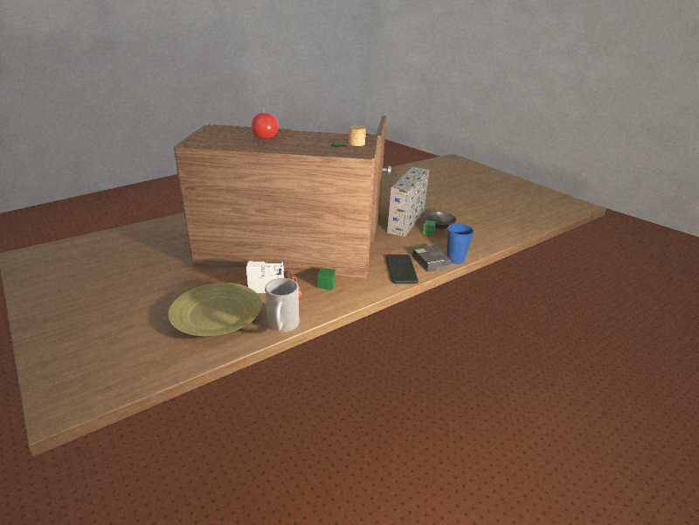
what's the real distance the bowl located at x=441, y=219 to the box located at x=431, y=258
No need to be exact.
Around 1ft.

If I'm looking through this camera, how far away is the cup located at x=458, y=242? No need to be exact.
4ft or so.

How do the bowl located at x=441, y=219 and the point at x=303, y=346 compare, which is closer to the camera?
The bowl located at x=441, y=219 is in front.

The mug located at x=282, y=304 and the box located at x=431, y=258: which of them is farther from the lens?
Looks like the box.

